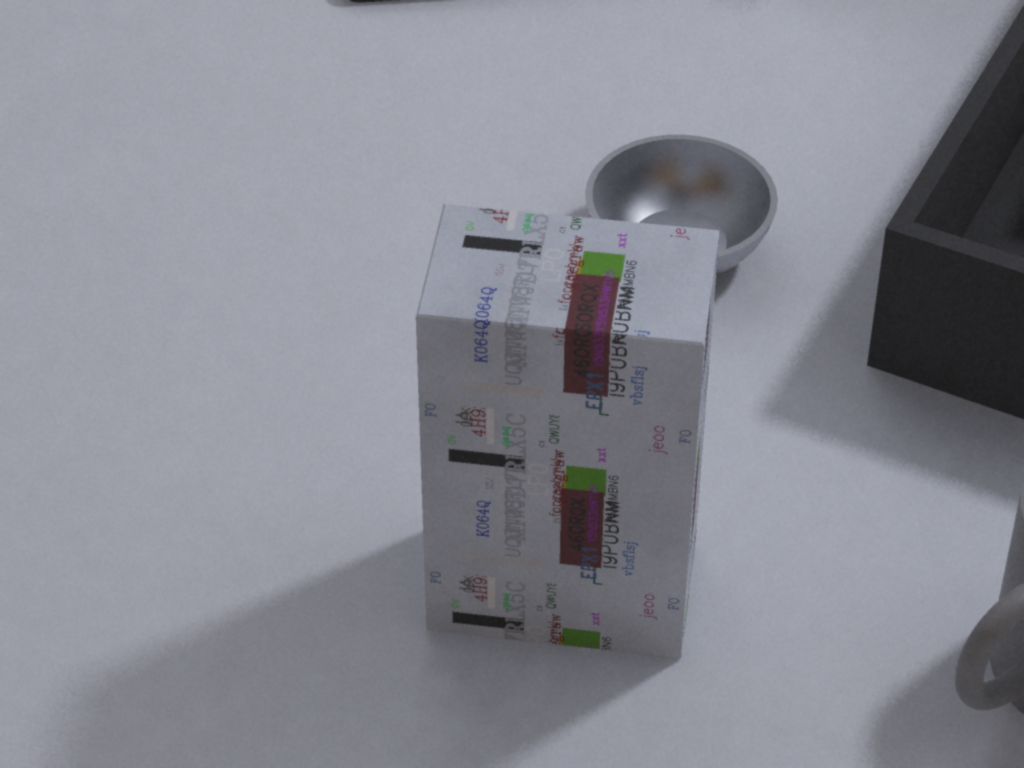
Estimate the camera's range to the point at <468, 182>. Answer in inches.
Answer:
45.2 inches
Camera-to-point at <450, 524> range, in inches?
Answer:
36.3 inches
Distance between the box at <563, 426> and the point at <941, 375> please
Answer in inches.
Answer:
9.1 inches
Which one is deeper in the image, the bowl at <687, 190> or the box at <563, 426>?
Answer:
the bowl
